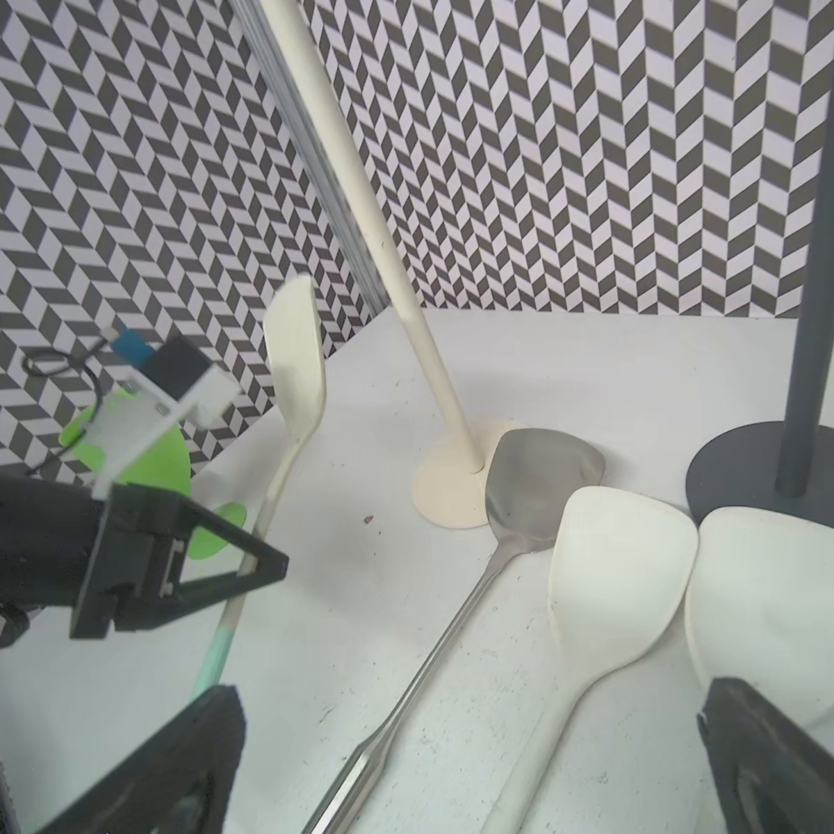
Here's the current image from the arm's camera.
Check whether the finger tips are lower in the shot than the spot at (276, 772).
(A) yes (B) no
B
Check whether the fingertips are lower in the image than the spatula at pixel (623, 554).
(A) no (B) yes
B
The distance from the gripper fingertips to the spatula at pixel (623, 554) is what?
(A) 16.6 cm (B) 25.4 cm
B
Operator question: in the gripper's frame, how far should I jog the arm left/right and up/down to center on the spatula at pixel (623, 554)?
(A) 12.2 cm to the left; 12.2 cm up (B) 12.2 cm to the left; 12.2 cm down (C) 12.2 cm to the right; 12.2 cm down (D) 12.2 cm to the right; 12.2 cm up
C
